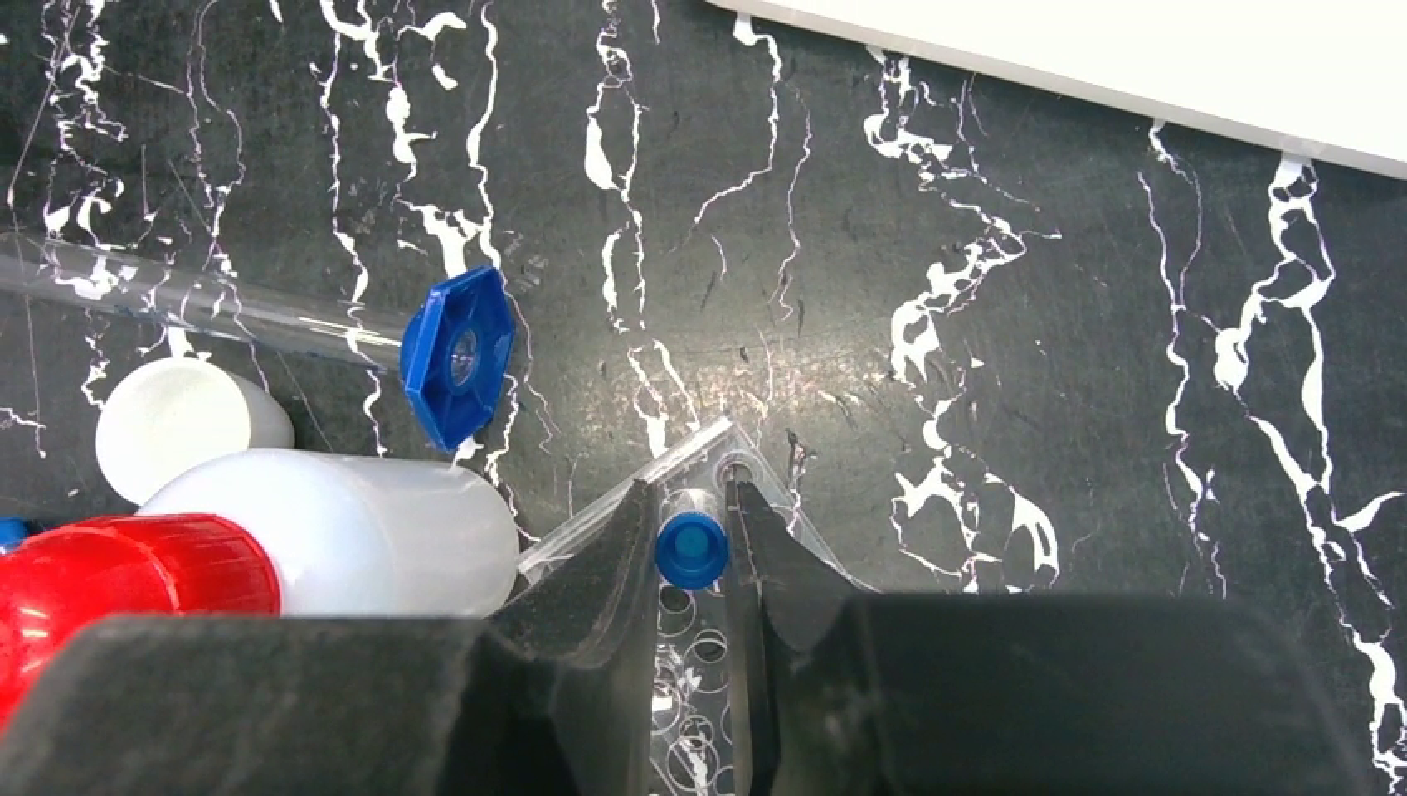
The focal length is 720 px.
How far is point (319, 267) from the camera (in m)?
0.250
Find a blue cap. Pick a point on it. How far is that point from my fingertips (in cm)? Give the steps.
Where the fingertips would meet: at (666, 490), depth ≈ 14.9 cm
Blue cap: at (457, 344), depth ≈ 21.2 cm
Ahead = object depth − fingertip depth = 21.2 − 14.9 = 6.3 cm
Right of the fingertips ≈ -6.5 cm
Down from the fingertips ≈ -3.6 cm
Straight-line distance = √(ahead² + right² + down²) = √(6.3² + (-6.5)² + (-3.6)²) = 9.7 cm
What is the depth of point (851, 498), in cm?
23.7
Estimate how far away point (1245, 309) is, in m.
0.241
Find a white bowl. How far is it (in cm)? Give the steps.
Location: (188, 413)
Edge pixels: (97, 451), (260, 390)
Span in the image = √((260 − 97)² + (451 − 390)²) = 174 px
Physical span ≈ 4.8 cm
Distance = focal length × physical span / span in the image = 720 × 4.8 / 174 = 19.9 cm
